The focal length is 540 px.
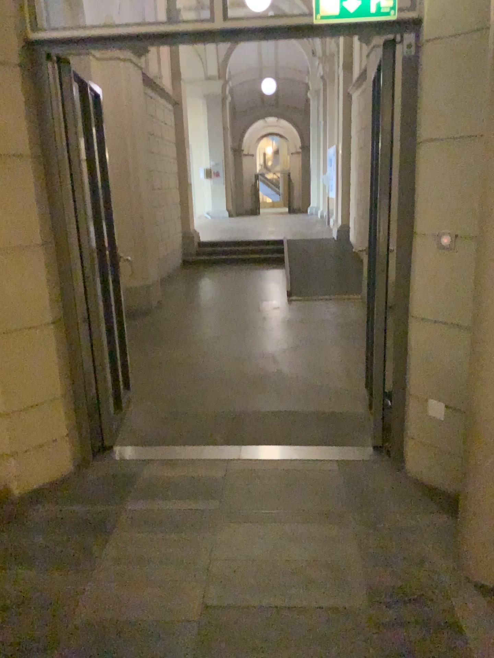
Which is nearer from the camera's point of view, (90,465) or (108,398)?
(90,465)

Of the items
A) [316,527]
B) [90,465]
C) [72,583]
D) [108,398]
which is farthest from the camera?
[108,398]

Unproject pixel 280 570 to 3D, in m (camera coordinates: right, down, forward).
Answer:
(0.13, 0.97, 2.13)

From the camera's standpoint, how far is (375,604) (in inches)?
76.6

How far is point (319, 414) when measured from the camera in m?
3.56

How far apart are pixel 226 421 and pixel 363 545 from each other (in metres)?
1.39

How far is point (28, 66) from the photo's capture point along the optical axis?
2.55 m

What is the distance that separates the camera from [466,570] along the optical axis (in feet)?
6.76

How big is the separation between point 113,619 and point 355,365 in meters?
3.03

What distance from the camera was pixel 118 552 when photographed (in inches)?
89.3

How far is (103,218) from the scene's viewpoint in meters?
3.27

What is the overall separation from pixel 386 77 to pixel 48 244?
72.4 inches

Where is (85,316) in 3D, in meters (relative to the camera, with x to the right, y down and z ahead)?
(-0.90, -0.03, 3.06)

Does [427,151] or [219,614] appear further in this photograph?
[427,151]

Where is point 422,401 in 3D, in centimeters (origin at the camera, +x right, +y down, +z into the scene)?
(87, 39, 269)

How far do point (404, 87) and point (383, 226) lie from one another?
2.55 ft

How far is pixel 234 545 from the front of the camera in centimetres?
229

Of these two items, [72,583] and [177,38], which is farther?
[177,38]

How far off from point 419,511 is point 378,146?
1.81 m

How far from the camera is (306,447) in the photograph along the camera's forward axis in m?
3.10

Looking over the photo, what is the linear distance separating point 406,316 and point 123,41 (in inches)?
74.8

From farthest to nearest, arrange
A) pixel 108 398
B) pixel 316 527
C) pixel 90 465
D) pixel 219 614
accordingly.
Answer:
pixel 108 398, pixel 90 465, pixel 316 527, pixel 219 614

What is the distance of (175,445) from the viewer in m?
3.20
